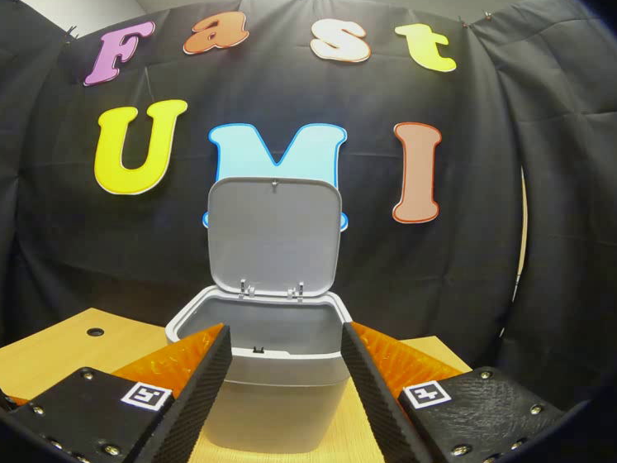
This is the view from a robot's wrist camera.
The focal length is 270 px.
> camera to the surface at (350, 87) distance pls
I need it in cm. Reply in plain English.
That's 59.1 centimeters.
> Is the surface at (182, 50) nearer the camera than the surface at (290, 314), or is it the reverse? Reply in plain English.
The surface at (290, 314) is closer.
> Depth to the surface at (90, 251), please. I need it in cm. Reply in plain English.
About 59.1 centimeters.
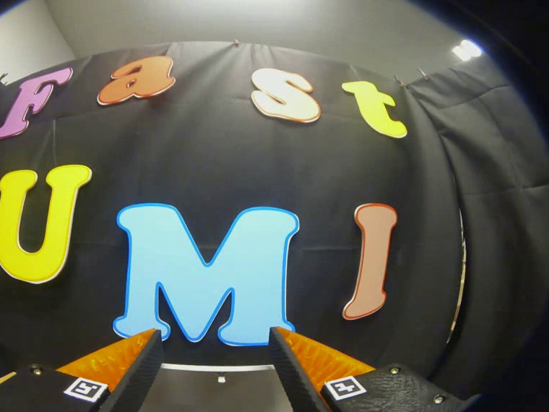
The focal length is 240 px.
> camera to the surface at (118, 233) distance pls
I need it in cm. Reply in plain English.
That's 33.9 centimeters.
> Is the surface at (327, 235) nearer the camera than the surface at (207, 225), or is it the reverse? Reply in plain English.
The surface at (207, 225) is closer.
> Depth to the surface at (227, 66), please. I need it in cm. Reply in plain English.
About 52.5 centimeters.
